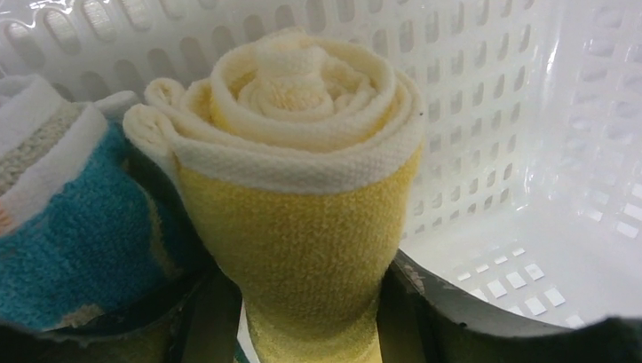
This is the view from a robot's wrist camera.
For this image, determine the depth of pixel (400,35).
13.7 centimetres.
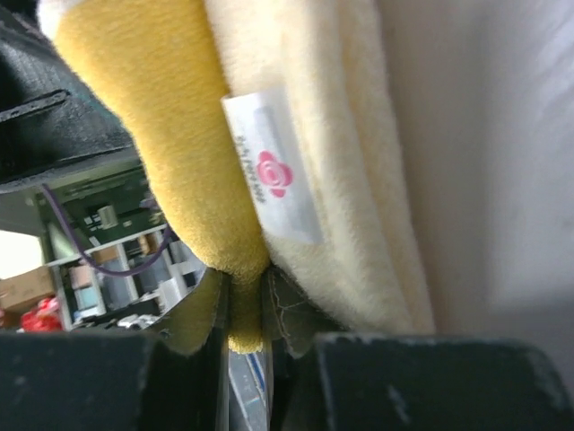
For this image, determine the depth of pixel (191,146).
10.2 centimetres.
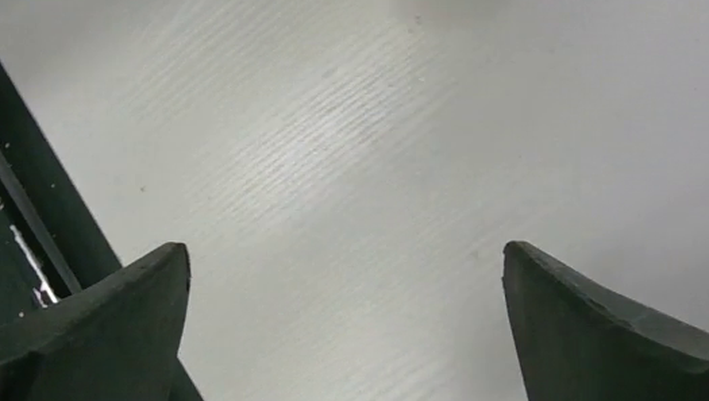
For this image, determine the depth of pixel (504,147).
24.6 centimetres.
